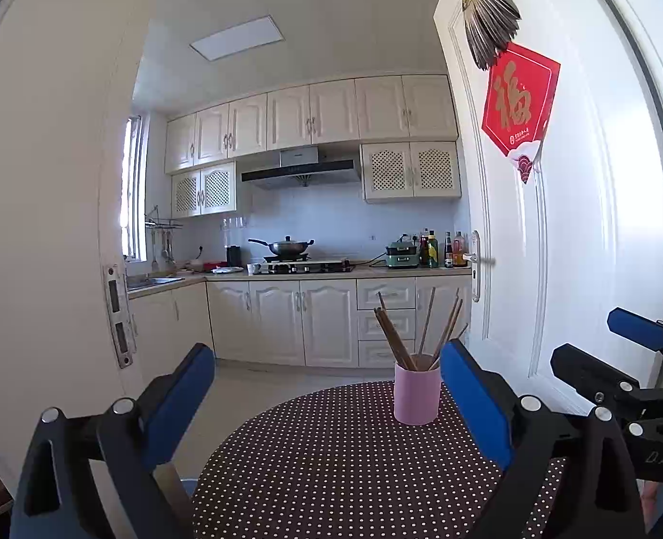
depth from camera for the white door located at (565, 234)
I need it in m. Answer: Roughly 0.462 m.
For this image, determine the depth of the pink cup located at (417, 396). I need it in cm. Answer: Looks like 42.9 cm.
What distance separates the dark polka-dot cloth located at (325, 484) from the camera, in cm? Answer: It's about 31.5 cm away.
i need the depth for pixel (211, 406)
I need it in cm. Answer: That's 159.9 cm.
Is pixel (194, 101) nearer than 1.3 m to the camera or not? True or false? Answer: False.
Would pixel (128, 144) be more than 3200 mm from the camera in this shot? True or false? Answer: False.
